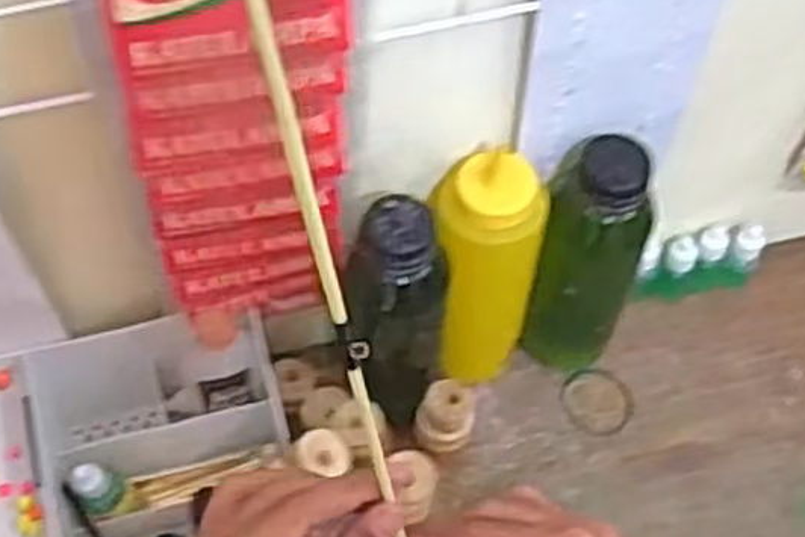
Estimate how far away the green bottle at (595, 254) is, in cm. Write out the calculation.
Edge pixels: (615, 132), (568, 373)
Actual size ~ 15.1 cm
Apparent size = sqrt((615 - 568)**2 + (373 - 132)**2) = 246 px
Focal length ~ 1110 px
Distance from the camera = focal length * actual size / apparent size = 1110 * 15.1 / 246 = 68.1 cm
